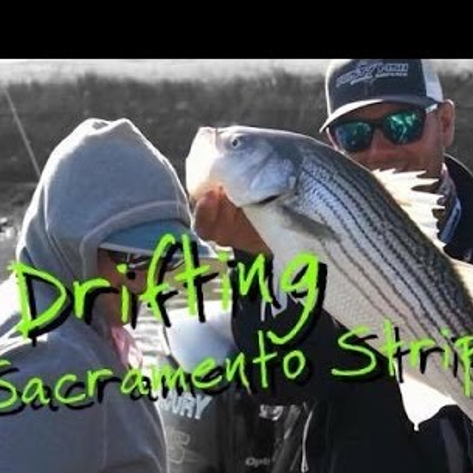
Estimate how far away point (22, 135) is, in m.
4.273
